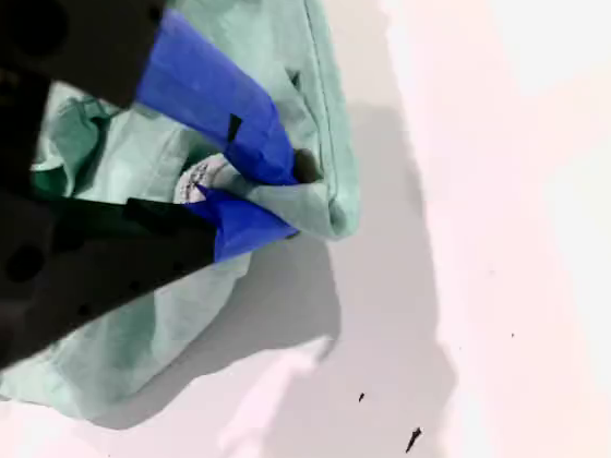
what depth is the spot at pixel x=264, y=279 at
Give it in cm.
15.8 cm.

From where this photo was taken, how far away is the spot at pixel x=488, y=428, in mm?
110 mm.

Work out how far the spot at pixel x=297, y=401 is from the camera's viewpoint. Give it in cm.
14.1 cm.

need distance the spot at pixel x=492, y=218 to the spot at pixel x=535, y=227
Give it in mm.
11 mm.

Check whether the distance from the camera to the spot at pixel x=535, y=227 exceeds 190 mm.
Nope.

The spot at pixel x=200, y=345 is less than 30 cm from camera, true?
Yep.

